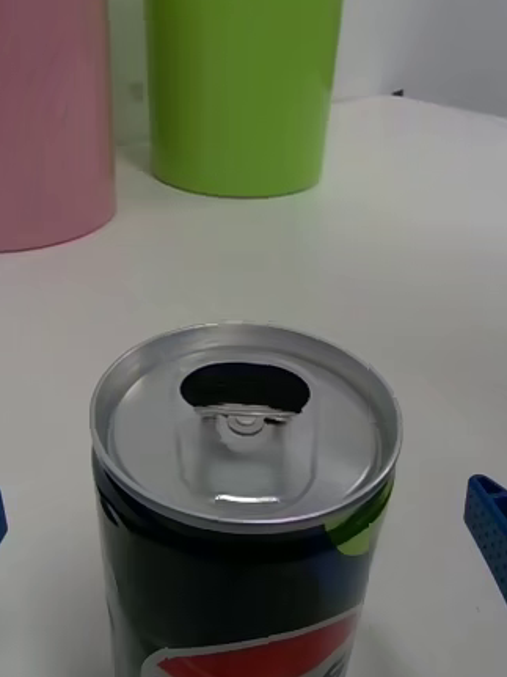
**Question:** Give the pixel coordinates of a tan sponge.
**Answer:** No tan sponge in this image.

**Question:** Point to a can.
**Answer:** 245,558

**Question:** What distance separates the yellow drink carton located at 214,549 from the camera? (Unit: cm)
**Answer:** Not in this picture.

